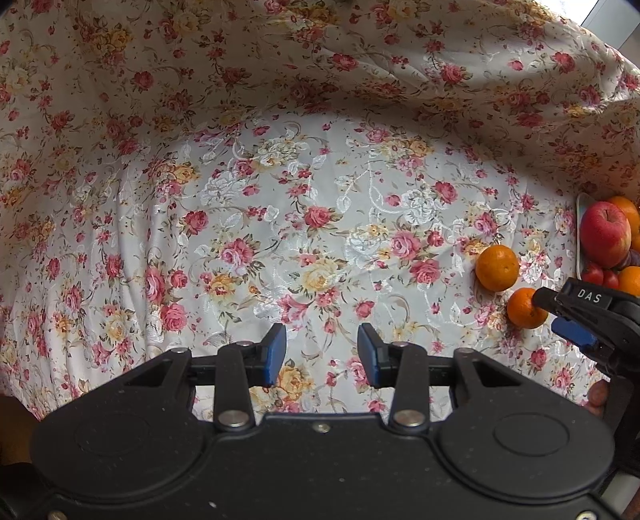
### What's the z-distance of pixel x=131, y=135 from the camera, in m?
0.292 metres

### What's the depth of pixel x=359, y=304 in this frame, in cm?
24.8 centimetres

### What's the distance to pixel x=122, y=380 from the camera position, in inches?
2.7 inches

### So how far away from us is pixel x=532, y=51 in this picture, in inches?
7.3 inches

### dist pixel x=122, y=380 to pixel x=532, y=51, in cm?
38.3 centimetres

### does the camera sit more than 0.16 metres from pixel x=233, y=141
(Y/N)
Y

